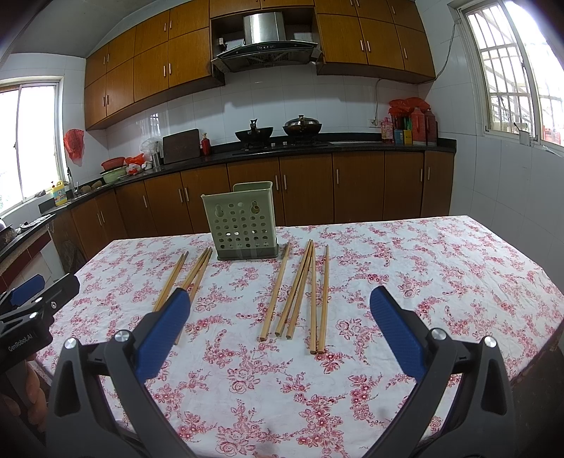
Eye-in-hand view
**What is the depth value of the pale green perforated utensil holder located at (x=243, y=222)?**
Approximately 40.5 centimetres.

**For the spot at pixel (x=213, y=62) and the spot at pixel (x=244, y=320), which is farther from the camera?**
The spot at pixel (x=213, y=62).

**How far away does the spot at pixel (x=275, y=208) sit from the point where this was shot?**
Approximately 161.2 centimetres.

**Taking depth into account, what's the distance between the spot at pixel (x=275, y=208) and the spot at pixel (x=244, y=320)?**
Approximately 135.8 centimetres.

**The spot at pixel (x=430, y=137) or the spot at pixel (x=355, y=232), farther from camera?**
The spot at pixel (x=430, y=137).

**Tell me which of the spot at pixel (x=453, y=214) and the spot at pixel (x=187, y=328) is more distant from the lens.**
The spot at pixel (x=453, y=214).

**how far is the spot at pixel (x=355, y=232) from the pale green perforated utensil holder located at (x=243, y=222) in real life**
Approximately 27.3 centimetres.

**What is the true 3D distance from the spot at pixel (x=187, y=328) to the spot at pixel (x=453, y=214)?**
Approximately 214.2 centimetres.

